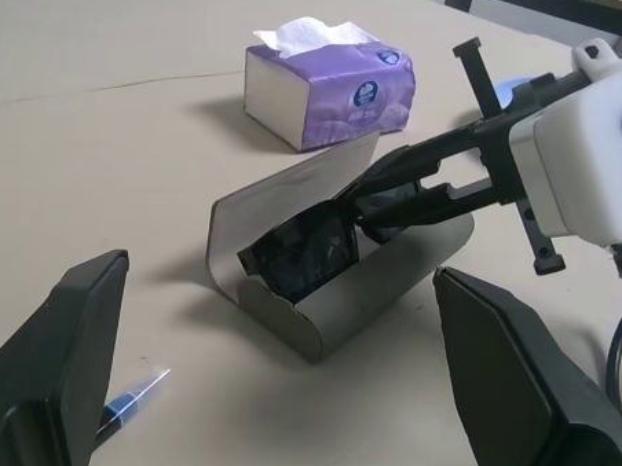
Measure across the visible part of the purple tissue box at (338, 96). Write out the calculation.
True size ~ 14.8 cm
Endpoints: (245, 99), (413, 95)
Apparent size = sqrt((413 - 245)**2 + (99 - 95)**2) = 168 px
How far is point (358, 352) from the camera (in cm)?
28.3
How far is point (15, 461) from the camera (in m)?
0.077
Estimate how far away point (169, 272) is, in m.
0.326
